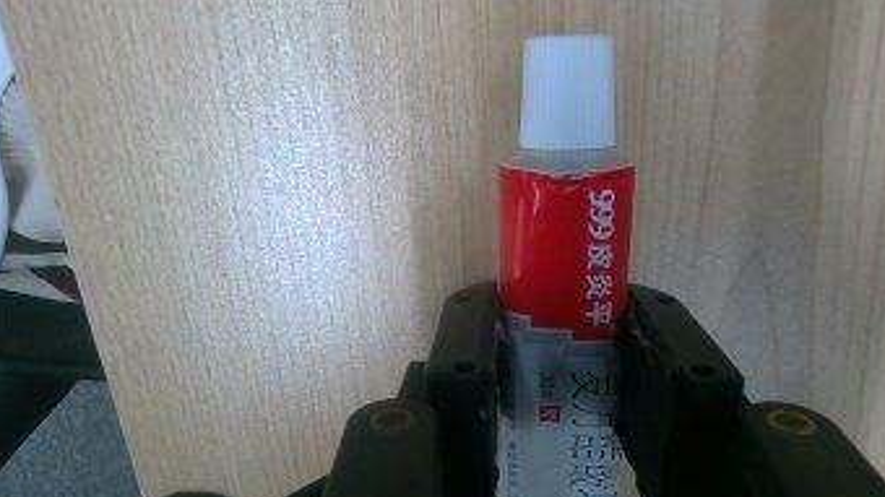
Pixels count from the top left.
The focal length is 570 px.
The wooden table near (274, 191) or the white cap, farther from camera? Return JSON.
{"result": "wooden table"}
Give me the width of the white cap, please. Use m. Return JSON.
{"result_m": 0.011}
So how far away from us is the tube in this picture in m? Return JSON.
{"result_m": 0.073}
